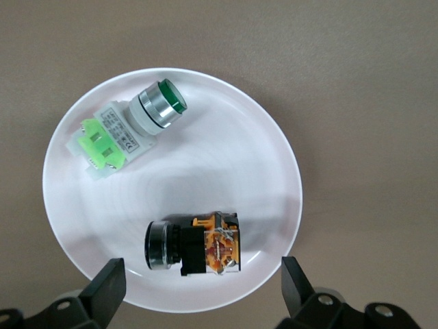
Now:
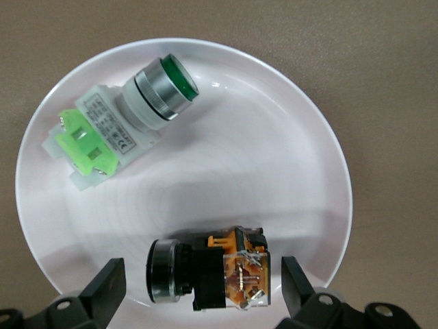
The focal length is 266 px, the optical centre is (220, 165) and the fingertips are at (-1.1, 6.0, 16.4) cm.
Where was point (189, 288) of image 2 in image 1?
[178, 258]
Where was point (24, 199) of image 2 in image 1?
[49, 188]
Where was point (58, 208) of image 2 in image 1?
[75, 195]
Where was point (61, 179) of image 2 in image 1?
[78, 172]
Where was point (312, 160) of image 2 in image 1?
[274, 160]
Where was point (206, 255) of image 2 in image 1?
[191, 232]
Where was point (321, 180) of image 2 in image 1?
[280, 175]
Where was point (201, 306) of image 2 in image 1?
[187, 271]
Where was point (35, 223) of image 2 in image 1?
[56, 207]
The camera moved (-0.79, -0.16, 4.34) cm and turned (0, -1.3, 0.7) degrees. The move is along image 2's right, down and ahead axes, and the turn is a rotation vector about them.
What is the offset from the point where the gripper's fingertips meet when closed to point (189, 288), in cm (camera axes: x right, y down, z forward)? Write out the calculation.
In image 1: (178, 258)
Lens distortion: small
With the camera's turn undone = (178, 258) rotated by (0, 1.3, -0.7) degrees = (185, 258)
Shift in y = 258 - 288 = -30 px
Pixels from centre = 258 - 165 = 93 px
Depth = (focal length · move down - pixels from centre · move ahead) / shift = (266 · (-0.16) - 93 · 4.34) / (-30) = (-42.56 - 403.62) / (-30) = -446.18 / (-30) = 14.9 cm
Right of the camera = (x - centre x) · depth / focal length = (189 - 220) · 14.9 / 266 = -1.7 cm
Down from the camera = (y - centre y) · depth / focal length = (288 - 165) · 14.9 / 266 = 6.9 cm
From the fingertips = (right, down, depth) - fingertips = (-1.7, 6.9, 14.9) - (-1.1, 6.0, 16.4) = (-0.6, 0.9, -1.5) cm
Is that point where the fingertips would close? yes
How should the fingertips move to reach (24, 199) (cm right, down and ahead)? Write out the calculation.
In image 1: (49, 188)
Lens distortion: small
With the camera's turn undone = (49, 188) rotated by (0, 1.3, -0.7) degrees = (58, 190)
Shift in x = 58 - 24 = 34 px
Pixels from centre = 58 - 220 = -162 px
Depth = (focal length · move right - pixels from centre · move ahead) / shift = (266 · (-0.79) - (-162) · 4.34) / 34 = (-210.14 - (-703.08)) / 34 = 492.94 / 34 = 14.5 cm
Right of the camera = (x - centre x) · depth / focal length = (24 - 220) · 14.5 / 266 = -10.7 cm
Down from the camera = (y - centre y) · depth / focal length = (199 - 165) · 14.5 / 266 = 1.9 cm
From the fingertips = (right, down, depth) - fingertips = (-10.7, 1.9, 14.5) - (-1.1, 6.0, 16.4) = (-9.6, -4.1, -1.9) cm
Is that point where the fingertips would close? no
